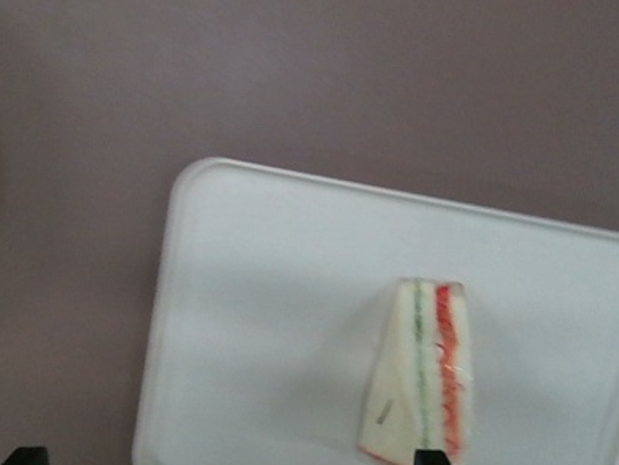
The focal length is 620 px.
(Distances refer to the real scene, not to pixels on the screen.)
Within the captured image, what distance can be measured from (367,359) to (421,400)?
0.054 meters

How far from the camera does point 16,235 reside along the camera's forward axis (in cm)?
44.2

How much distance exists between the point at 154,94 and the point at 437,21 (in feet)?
0.672

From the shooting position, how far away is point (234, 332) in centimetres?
45.8

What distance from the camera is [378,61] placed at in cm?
44.2

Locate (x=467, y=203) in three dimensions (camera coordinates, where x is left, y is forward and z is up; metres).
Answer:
(-0.115, 0.458, 0.021)

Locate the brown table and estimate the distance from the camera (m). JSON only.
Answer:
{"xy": [326, 13], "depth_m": 0.436}

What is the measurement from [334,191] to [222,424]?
198mm

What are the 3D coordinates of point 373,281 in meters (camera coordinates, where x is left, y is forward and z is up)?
(-0.047, 0.460, -0.037)

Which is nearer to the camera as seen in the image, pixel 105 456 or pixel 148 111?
pixel 148 111

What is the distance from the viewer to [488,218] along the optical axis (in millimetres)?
459

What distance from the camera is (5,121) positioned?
16.95 inches

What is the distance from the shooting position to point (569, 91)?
1.481 feet

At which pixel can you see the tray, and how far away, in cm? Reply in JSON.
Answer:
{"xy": [248, 345], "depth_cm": 46.0}

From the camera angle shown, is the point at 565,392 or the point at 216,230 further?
the point at 565,392

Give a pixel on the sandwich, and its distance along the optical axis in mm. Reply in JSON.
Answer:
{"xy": [418, 375], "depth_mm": 471}

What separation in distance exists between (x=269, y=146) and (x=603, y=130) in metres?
0.242

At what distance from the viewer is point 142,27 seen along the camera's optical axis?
0.429 meters

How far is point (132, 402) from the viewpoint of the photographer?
0.463 m
